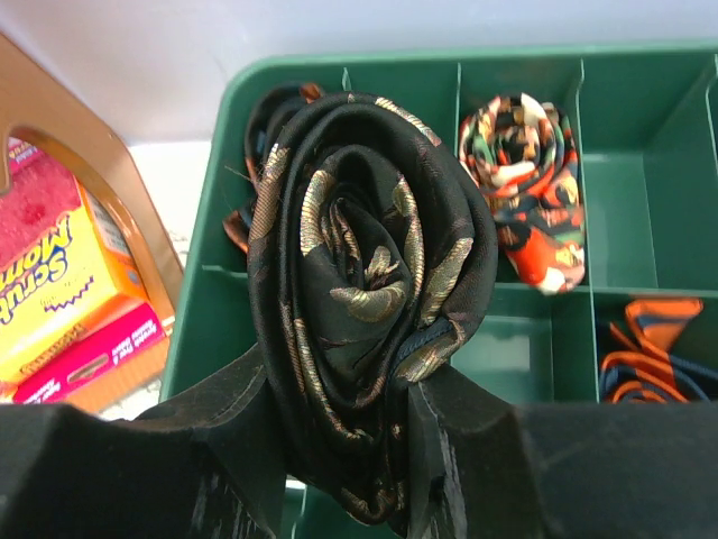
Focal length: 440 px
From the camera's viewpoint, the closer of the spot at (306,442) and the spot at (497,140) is the spot at (306,442).
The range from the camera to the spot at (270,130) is 9.8 inches.
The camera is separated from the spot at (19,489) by 1.3 inches.
